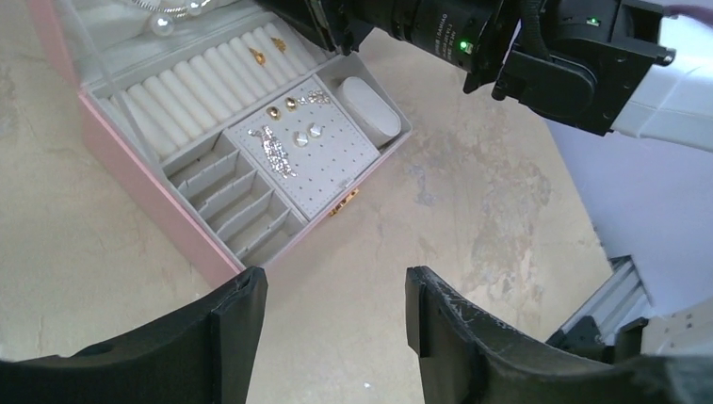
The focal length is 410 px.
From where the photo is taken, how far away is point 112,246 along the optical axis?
1.042 ft

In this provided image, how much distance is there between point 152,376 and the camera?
6.4 cm

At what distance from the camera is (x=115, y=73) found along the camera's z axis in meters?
0.278

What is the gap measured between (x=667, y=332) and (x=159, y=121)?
509 mm

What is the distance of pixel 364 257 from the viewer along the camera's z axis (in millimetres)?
436

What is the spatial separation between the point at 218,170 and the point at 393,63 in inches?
13.15

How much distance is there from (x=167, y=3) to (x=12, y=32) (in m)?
0.153

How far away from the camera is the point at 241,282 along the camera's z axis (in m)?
0.122

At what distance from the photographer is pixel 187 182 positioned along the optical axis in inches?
11.16

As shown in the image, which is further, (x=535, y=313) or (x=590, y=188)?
(x=590, y=188)

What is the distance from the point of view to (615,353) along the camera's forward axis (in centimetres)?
47.5

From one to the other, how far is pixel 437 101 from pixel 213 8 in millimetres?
346

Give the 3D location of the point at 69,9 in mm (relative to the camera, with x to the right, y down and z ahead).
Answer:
(-148, -99, 210)

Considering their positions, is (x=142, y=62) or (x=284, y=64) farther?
(x=284, y=64)

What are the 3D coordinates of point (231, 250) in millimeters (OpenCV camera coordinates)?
(-92, 36, 299)

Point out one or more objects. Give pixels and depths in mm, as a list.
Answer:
- table (333, 298): 403 mm
- box (144, 203): 315 mm

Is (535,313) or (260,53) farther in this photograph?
(535,313)

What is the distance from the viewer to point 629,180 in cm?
68.8
